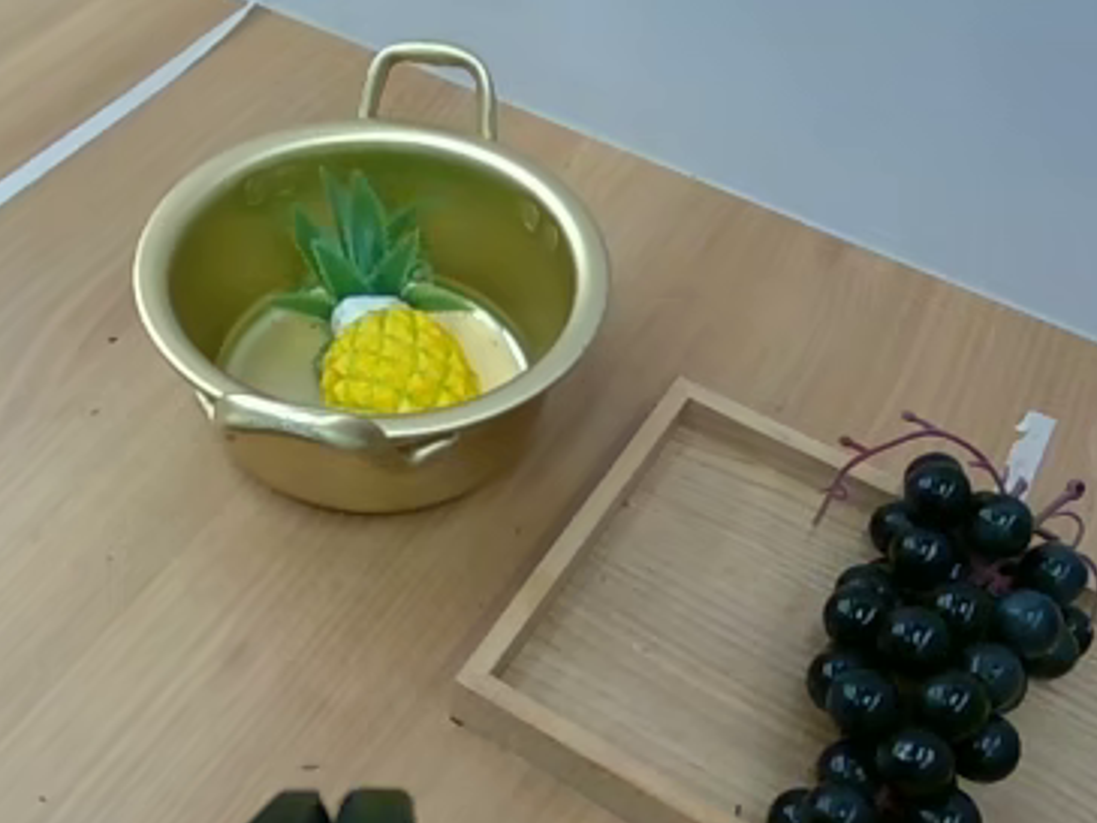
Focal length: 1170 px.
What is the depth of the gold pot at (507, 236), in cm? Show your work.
True span ≈ 15.9 cm
Edges: (274, 136), (503, 470)
Span in the image = √((503 − 274)² + (470 − 136)²) = 405 px
Depth = focal length × true span / span in the image = 1170 × 15.9 / 405 = 45.9 cm
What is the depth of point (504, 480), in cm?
44.5
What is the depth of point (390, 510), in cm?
42.6
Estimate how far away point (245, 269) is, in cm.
46.6
